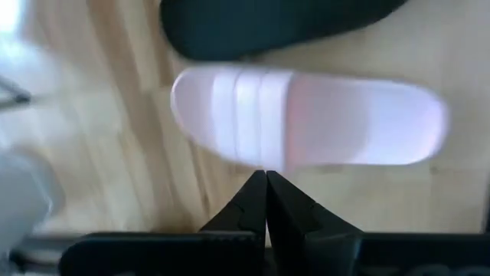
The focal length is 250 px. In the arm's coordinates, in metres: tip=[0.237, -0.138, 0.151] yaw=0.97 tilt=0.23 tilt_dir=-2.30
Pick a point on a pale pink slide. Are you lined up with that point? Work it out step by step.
Pale pink slide: pixel (283, 119)
Spot straight below the gripper: (290, 116)
Error right in the picture ≈ -0.006 m
Error up in the picture ≈ -0.003 m
Picture right, in the arm's axes = (cos(yaw), sin(yaw)) = (cos(0.97), sin(0.97)) = (0.565, 0.825)
Picture up, in the arm's axes = (-sin(yaw), cos(yaw)) = (-0.825, 0.565)
Move = error right × picture right + error up × picture up = -0.006 × (0.565, 0.825) + (-0.003) × (-0.825, 0.565) = (-0.001, -0.007) m
New position = tip + move = (0.237, -0.138) + (-0.001, -0.007) = (0.236, -0.145) m
Distance to move = √((-0.001)² + (-0.007)²) = 0.007 m
Lined up (within 0.02 m)? 0.007 < 0.02, so yes
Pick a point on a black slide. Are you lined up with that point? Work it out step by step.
Black slide: pixel (218, 30)
Spot straight below the gripper: (290, 116)
Error right in the picture ≈ -0.070 m
Error up in the picture ≈ 0.077 m
Picture right, in the arm's axes = (cos(yaw), sin(yaw)) = (cos(0.97), sin(0.97)) = (0.565, 0.825)
Picture up, in the arm's axes = (-sin(yaw), cos(yaw)) = (-0.825, 0.565)
Move = error right × picture right + error up × picture up = -0.070 × (0.565, 0.825) + 0.077 × (-0.825, 0.565) = (-0.103, -0.014) m
New position = tip + move = (0.237, -0.138) + (-0.103, -0.014) = (0.134, -0.152) m
Distance to move = √((-0.103)² + (-0.014)²) = 0.104 m
Lined up (within 0.02 m)? 0.104 ≥ 0.02, so no
